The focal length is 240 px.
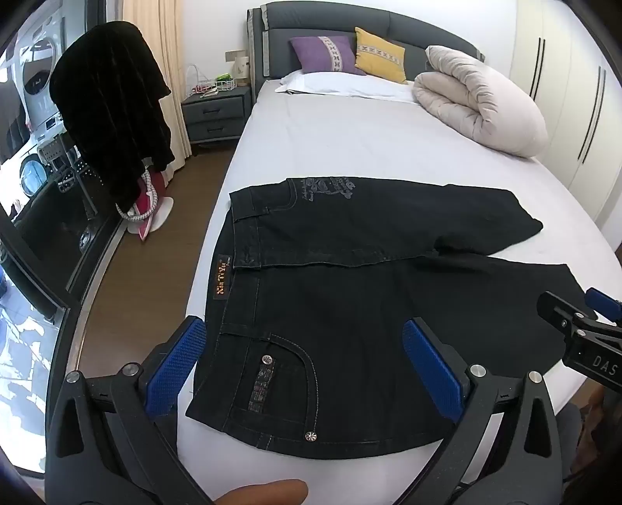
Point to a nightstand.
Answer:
(216,113)

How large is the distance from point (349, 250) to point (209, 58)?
1942 mm

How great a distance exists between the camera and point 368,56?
1207 millimetres

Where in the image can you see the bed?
[350,147]

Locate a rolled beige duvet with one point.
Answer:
(482, 101)

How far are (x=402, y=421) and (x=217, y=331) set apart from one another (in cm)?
28.5

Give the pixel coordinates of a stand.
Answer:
[113, 116]

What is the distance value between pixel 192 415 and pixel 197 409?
0.013 metres

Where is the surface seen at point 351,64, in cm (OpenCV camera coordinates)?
(33.2, -127.1, 122.9)

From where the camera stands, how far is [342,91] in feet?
3.990

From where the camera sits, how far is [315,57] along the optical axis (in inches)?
47.80

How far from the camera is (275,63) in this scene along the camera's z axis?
53.07 inches

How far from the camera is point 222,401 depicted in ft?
0.820

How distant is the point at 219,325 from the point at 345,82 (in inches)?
60.78

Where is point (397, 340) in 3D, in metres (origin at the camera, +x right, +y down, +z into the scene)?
(0.139, 0.127, 0.317)

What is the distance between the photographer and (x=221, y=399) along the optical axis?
252 mm

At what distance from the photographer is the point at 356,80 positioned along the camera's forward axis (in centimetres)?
124.1

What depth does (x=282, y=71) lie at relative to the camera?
139.0 centimetres
